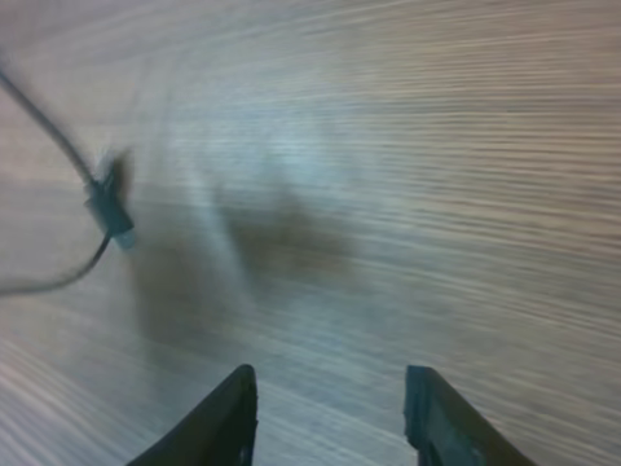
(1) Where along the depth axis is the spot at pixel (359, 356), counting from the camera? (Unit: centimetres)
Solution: 17.5cm
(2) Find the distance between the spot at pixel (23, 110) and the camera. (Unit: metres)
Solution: 0.388m
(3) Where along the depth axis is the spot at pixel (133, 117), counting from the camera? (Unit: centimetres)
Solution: 29.6cm
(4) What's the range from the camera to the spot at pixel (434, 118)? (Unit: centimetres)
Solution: 17.9cm
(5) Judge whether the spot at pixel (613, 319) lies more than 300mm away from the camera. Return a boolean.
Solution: false
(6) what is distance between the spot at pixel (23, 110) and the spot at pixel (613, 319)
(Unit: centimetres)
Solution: 45.9cm
